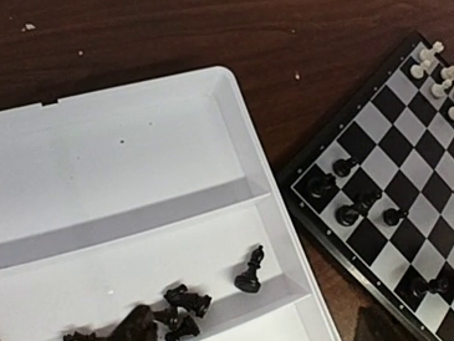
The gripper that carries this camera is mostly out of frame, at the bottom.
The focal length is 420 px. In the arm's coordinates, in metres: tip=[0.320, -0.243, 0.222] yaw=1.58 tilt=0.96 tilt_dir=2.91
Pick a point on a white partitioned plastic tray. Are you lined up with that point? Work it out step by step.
White partitioned plastic tray: at (35, 222)
Going straight down, the gripper lands at: (161, 318)
Offset right in the image: about -0.096 m
Offset up in the image: about 0.058 m
Image right, in the arm's axes = (cos(yaw), sin(yaw)) = (cos(1.58), sin(1.58)) = (-0.009, 1.000)
Image up, in the arm's axes = (-sin(yaw), cos(yaw)) = (-1.000, -0.009)
Move = offset right * image right + offset up * image up = -0.096 * (-0.009, 1.000) + 0.058 * (-1.000, -0.009) = (-0.057, -0.097) m
Target = tip + move = (0.320, -0.243) + (-0.057, -0.097) = (0.263, -0.340) m
Distance to move = sqrt((-0.057)^2 + (-0.097)^2) = 0.113 m
Lined up (within 0.02 m)? 0.113 >= 0.02, so no
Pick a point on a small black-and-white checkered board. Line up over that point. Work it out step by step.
Small black-and-white checkered board: at (413, 153)
Going straight down, the gripper lands at: (161, 318)
Offset right in the image: about 0.226 m
Offset up in the image: about 0.149 m
Image right, in the arm's axes = (cos(yaw), sin(yaw)) = (cos(1.58), sin(1.58)) = (-0.009, 1.000)
Image up, in the arm's axes = (-sin(yaw), cos(yaw)) = (-1.000, -0.009)
Move = offset right * image right + offset up * image up = 0.226 * (-0.009, 1.000) + 0.149 * (-1.000, -0.009) = (-0.151, 0.225) m
Target = tip + move = (0.320, -0.243) + (-0.151, 0.225) = (0.169, -0.018) m
Distance to move = sqrt((-0.151)^2 + 0.225^2) = 0.271 m
Lined up to begin with (within 0.02 m)? 0.271 >= 0.02, so no
